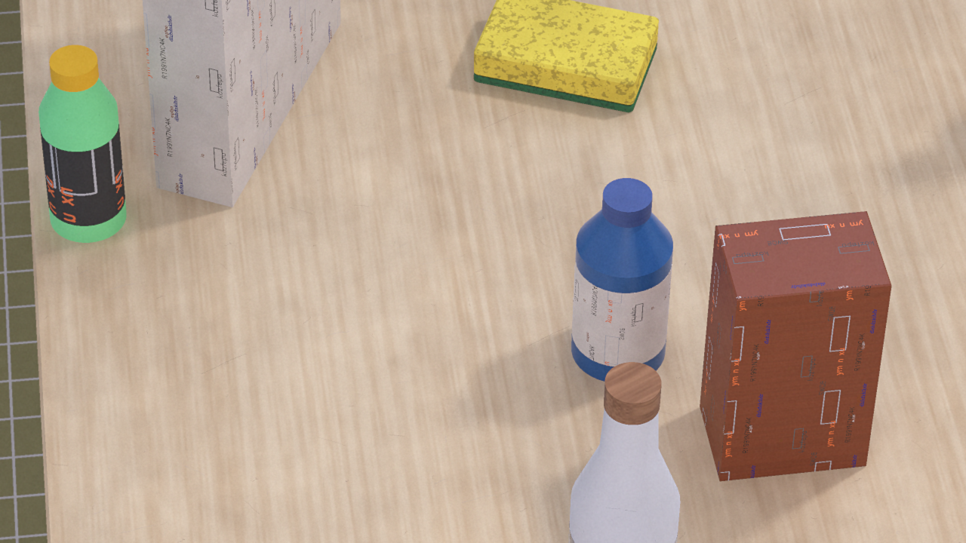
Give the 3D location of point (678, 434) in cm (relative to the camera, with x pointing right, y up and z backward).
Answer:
(12.0, -10.0, -206.1)

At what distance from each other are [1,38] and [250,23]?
1539 millimetres

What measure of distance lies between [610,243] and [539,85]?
276 millimetres

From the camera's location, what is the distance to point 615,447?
1791 mm

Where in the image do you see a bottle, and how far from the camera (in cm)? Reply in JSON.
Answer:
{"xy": [621, 283], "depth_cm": 202.8}

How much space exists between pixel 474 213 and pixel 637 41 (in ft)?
0.60

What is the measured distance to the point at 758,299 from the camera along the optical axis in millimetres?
1925

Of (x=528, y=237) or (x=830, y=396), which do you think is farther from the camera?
(x=528, y=237)

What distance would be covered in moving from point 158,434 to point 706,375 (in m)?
0.34

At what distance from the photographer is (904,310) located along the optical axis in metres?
2.14

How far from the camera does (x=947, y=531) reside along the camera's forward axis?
6.588ft

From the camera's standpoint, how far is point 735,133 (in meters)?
2.25

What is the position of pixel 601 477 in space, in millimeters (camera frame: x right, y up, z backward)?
(64, -111, -1809)

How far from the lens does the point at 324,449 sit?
2.05 m

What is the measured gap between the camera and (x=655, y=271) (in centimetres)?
202.9

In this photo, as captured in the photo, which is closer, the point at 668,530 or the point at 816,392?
the point at 668,530

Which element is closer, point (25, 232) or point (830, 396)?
point (830, 396)

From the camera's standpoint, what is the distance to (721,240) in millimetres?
1956
